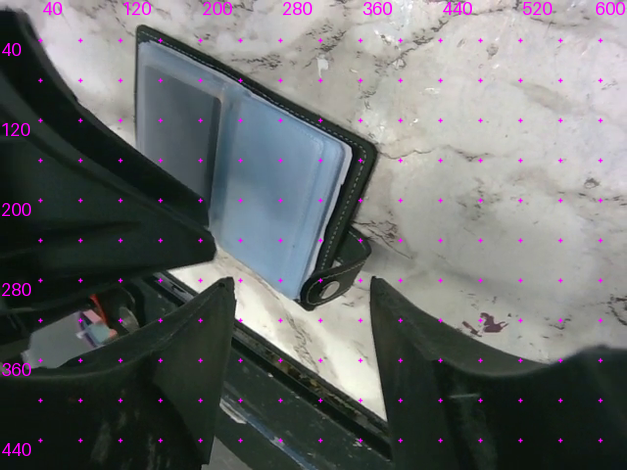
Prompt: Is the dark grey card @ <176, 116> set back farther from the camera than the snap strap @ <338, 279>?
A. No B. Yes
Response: B. Yes

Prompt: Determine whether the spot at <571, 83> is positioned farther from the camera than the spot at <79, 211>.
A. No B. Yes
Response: A. No

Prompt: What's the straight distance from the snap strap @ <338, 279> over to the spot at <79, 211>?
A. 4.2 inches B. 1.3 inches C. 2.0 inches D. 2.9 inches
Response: A. 4.2 inches

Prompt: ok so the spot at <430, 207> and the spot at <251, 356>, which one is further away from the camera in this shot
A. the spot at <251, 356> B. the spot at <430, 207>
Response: A. the spot at <251, 356>

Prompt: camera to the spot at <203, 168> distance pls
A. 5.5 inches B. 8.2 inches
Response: B. 8.2 inches

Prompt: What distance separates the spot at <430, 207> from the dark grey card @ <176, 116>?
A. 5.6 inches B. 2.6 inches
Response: A. 5.6 inches

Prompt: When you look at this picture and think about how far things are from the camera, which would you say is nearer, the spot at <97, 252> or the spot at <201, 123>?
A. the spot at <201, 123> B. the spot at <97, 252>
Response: B. the spot at <97, 252>

